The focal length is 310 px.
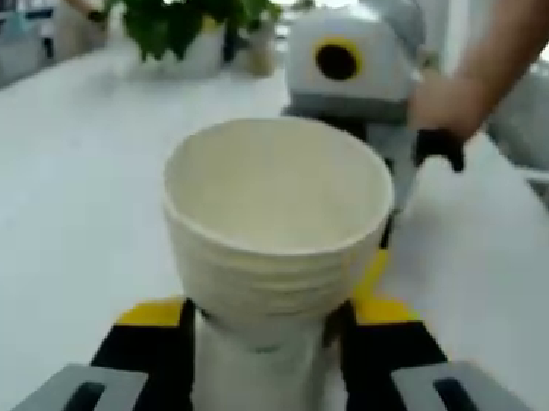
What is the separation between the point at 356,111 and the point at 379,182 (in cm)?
9.4

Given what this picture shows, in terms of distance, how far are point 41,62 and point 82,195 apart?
2607mm

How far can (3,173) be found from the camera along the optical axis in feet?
0.90

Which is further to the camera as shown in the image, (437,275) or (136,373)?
(437,275)

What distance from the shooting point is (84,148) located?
33.5cm

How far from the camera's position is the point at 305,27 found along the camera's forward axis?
14.5 centimetres

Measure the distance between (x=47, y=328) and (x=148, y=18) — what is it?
55.1cm

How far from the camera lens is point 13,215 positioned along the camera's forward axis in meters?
0.22

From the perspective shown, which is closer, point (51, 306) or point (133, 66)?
point (51, 306)

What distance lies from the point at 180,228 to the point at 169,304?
3.9 centimetres

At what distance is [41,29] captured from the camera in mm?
3328

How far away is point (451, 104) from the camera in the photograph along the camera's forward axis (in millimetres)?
201

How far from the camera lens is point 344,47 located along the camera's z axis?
0.14m

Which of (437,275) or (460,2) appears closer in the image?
(437,275)

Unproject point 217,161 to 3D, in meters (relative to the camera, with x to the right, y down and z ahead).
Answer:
(-0.021, -0.016, 0.113)

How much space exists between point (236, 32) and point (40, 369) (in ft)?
2.20

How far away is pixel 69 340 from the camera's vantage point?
0.15 meters

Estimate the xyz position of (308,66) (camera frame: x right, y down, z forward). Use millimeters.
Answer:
(19, -76, 159)

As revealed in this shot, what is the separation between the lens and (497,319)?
0.17m

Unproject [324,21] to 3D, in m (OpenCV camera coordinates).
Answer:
(0.027, -0.095, 0.140)

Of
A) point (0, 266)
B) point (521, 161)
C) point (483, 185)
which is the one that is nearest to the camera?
point (0, 266)

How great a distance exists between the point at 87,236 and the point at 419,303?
0.25 m

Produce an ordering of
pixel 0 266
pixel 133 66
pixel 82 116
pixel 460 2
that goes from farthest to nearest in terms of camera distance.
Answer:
pixel 460 2
pixel 133 66
pixel 82 116
pixel 0 266
